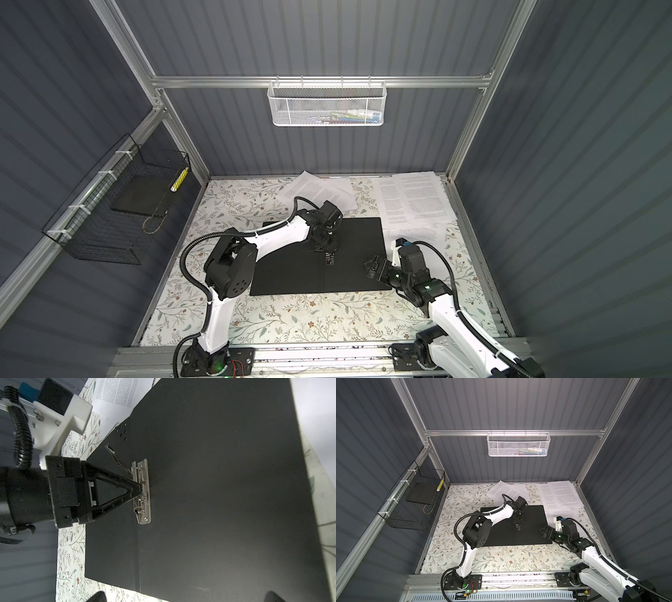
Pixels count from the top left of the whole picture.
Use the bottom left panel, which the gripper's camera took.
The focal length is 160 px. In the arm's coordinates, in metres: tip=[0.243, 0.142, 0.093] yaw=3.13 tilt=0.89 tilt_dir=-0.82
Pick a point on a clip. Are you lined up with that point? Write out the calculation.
Clip: at (142, 504)
Spot straight below the gripper: (239, 573)
Gap right in the image ≈ -0.155 m
Gap up in the image ≈ 0.081 m
Image right, in the arm's axes = (cos(yaw), sin(yaw)) = (cos(3.13), sin(3.13)) = (-1.000, 0.012)
Image up, in the arm's axes = (-sin(yaw), cos(yaw)) = (-0.012, -1.000)
Move = gap right × image right + gap up × image up = -0.155 × (-1.000, 0.012) + 0.081 × (-0.012, -1.000) = (0.154, -0.083) m
Goal = tip + move = (0.243, 0.142) + (0.154, -0.083) = (0.397, 0.059) m
Length of the move = √(0.154² + (-0.083)²) = 0.175 m
Lined up (within 0.02 m)? 0.175 ≥ 0.02, so no
